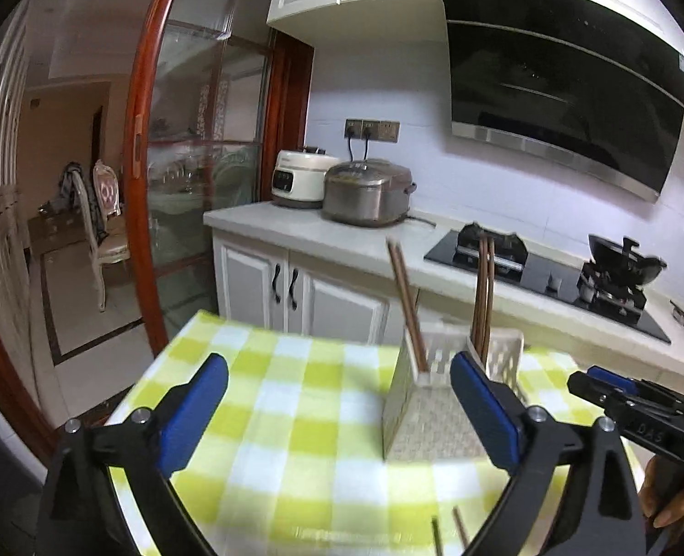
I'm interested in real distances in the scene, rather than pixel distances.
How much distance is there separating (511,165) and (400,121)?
0.492 metres

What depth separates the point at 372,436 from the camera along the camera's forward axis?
1.021 feet

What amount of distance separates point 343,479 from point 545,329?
0.512 metres

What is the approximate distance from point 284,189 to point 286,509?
102.0 cm

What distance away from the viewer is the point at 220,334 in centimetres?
46.4

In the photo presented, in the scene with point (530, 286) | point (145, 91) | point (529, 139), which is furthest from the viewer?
point (529, 139)

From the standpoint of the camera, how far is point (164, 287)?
1007 millimetres

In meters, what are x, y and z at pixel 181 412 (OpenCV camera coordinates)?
(-0.051, 0.043, 0.072)

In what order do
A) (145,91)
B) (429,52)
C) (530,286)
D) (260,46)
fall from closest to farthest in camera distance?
(530,286)
(145,91)
(429,52)
(260,46)

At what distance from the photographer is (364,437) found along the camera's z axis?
12.17 inches

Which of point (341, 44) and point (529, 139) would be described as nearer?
point (529, 139)

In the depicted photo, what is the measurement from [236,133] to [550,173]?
1.347 metres

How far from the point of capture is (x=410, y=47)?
89.6cm

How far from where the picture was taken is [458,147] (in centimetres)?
97.4

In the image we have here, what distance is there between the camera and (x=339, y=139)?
121.4 cm

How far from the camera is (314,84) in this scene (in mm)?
1177

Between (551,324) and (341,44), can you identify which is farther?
(341,44)

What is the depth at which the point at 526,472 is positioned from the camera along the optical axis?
45mm

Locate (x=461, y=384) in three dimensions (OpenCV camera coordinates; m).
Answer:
(0.050, 0.044, 0.104)

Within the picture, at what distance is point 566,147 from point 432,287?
2.459 feet

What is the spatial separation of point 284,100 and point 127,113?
80.0cm

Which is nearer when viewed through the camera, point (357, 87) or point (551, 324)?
point (551, 324)

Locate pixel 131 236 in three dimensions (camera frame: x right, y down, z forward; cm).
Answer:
(-75.2, -15.1, 80.0)
